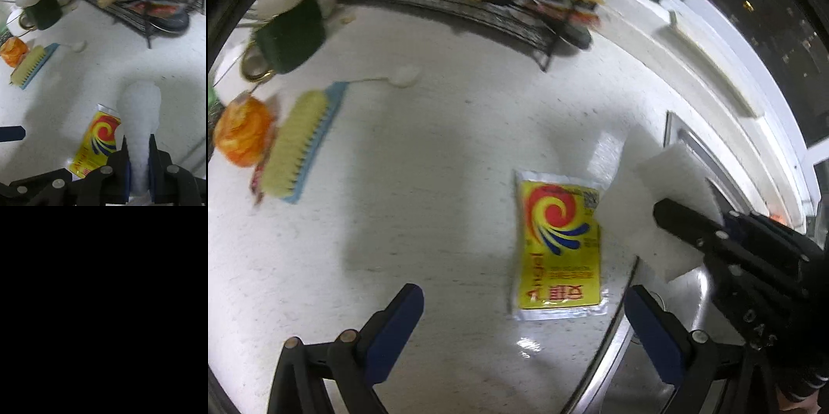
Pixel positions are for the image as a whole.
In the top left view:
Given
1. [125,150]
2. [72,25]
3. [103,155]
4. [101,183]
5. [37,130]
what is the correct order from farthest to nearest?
[72,25], [37,130], [103,155], [125,150], [101,183]

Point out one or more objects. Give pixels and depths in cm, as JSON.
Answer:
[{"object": "white paper napkin", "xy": [141, 108], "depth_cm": 10.7}]

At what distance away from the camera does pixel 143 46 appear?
20.9cm

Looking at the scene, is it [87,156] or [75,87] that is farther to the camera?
[75,87]

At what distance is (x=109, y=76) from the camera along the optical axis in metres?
0.206

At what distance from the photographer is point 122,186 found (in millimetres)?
68

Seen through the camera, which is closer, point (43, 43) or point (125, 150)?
point (125, 150)

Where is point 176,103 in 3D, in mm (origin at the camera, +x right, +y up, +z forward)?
(83, 0, 160)

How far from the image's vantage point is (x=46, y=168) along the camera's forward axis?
0.186m

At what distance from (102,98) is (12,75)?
187 millimetres

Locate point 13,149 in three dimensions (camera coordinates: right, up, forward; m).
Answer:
(-0.156, -0.076, 0.221)

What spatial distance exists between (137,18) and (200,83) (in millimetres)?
137

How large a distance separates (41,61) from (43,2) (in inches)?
5.94

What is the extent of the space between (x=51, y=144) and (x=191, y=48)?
23.6 cm

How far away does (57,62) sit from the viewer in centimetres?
25.7

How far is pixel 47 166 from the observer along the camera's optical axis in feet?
0.613

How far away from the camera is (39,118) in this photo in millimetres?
222

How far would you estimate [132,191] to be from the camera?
0.079 metres
